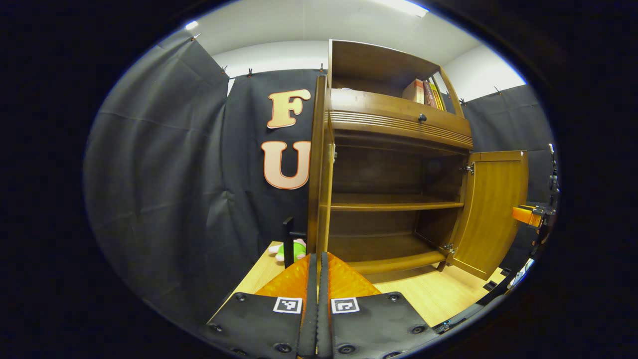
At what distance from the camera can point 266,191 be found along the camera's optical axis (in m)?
1.00

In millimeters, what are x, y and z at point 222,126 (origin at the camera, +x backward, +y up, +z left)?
(-859, 412, 628)

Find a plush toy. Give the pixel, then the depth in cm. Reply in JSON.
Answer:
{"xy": [298, 249], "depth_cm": 69.6}

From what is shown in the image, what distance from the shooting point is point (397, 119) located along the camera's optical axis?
399mm

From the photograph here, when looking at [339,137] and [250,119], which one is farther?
[250,119]

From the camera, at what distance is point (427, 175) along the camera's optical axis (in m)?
0.71

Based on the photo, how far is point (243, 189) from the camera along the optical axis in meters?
0.97

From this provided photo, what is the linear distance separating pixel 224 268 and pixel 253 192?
644mm

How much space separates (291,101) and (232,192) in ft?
2.53

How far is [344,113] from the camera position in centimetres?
40.2

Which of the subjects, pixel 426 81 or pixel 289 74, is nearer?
pixel 426 81

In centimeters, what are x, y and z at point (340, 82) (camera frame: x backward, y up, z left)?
(-78.0, 67.9, -13.7)

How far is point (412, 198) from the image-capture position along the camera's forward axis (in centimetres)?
58.8

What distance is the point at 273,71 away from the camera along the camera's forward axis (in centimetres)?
94.3

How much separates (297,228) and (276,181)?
1.272 feet

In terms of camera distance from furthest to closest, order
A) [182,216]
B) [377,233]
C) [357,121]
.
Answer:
[377,233], [182,216], [357,121]

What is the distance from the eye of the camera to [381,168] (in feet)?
2.45

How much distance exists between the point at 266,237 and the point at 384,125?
1085mm

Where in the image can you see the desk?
(428, 293)
